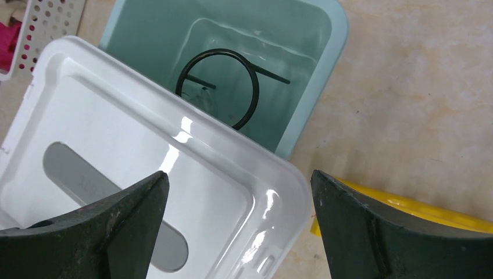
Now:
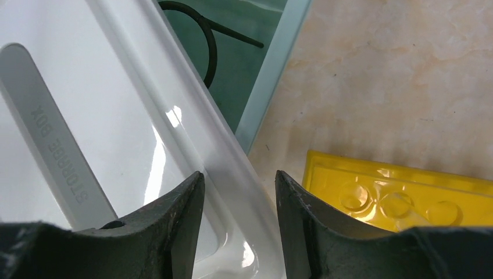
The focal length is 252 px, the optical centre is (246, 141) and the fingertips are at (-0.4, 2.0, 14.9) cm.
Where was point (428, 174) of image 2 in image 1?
[435, 209]
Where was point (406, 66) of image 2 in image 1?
[421, 112]
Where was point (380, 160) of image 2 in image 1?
[392, 191]
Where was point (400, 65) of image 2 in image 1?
[416, 110]
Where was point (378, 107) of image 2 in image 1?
[393, 144]
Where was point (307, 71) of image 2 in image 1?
[333, 105]
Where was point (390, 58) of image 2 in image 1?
[407, 103]
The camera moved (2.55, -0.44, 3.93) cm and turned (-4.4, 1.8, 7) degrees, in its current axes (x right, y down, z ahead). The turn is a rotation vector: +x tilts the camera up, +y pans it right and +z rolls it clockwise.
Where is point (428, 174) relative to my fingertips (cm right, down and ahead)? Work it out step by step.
Same point in image 1: (435, 209)
Lens distortion: small
Without the rotation = (435, 209) rotated by (4.4, -1.8, -7) degrees = (426, 165)
Disparity in y = 165 − 174 = -9 px, too small to triangulate
Estimated depth ≈ 25.6 cm
Right of the camera ≈ 18.7 cm
Down from the camera ≈ 3.4 cm
From the fingertips = (right, down, depth) − fingertips = (18.7, 3.4, 25.6) − (-0.4, 2.0, 14.9) = (19.1, 1.4, 10.7) cm
Between the fingers? no
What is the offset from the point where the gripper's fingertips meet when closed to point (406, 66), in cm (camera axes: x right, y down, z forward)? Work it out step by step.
Same point in image 1: (421, 112)
Lens distortion: small
Without the rotation = (421, 112) rotated by (4.4, -1.8, -7) degrees = (406, 72)
Disparity in y = 72 − 66 = 6 px, too small to triangulate
Estimated depth ≈ 25.9 cm
Right of the camera ≈ 16.6 cm
Down from the camera ≈ -7.8 cm
From the fingertips = (right, down, depth) − fingertips = (16.6, -7.8, 25.9) − (-0.4, 2.0, 14.9) = (17.0, -9.8, 11.0) cm
Between the fingers? no
